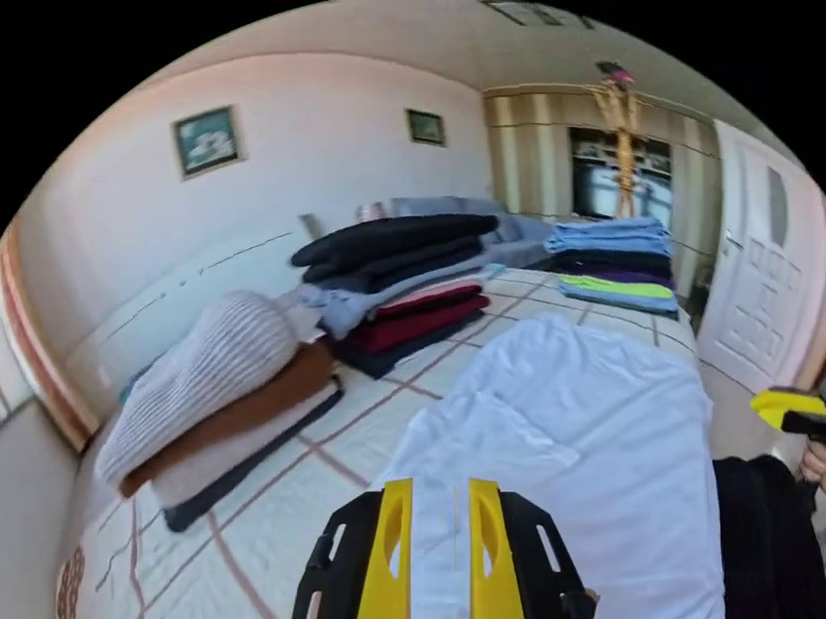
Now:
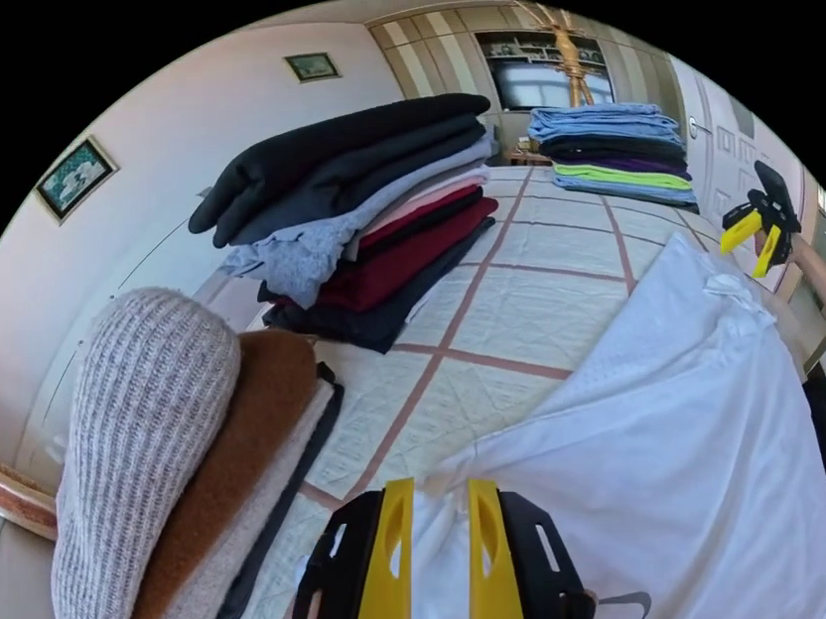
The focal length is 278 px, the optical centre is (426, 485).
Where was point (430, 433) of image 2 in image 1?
[376, 423]
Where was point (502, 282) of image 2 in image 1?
[466, 354]
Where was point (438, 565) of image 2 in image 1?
[347, 482]
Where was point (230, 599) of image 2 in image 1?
[225, 478]
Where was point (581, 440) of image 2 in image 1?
[454, 439]
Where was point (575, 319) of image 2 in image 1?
[493, 380]
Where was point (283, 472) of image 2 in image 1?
[291, 419]
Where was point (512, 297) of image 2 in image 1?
[464, 364]
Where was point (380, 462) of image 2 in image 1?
[344, 431]
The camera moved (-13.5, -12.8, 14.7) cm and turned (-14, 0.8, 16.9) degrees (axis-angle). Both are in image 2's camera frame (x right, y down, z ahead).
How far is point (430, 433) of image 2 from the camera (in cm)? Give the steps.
In image 1: (376, 423)
Lens distortion: small
Corrected for the turn = (376, 423) rotated by (14, -0.8, -16.9) degrees = (340, 367)
Parallax in x = 340 - 430 = -90 px
Pixels from centre = 340 - 426 = -86 px
Depth = (focal length * move right - pixels from centre * move ahead) / parallax = (278 * (-13.5) - (-86) * 14.7) / (-90) = (-3753 - (-1264.2)) / (-90) = -2488.8 / (-90) = 27.7 cm
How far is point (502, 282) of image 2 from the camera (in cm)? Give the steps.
In image 1: (466, 354)
Lens distortion: too large to triangulate
Depth ~ 31.9 cm
